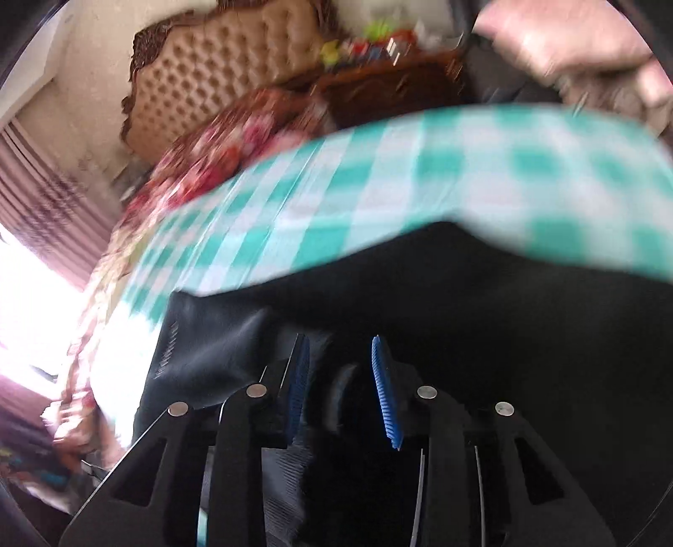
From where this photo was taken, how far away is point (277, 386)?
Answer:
7.9cm
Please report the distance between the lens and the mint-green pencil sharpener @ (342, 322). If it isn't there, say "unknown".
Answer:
unknown
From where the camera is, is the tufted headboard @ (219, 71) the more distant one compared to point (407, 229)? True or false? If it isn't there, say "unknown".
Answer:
True
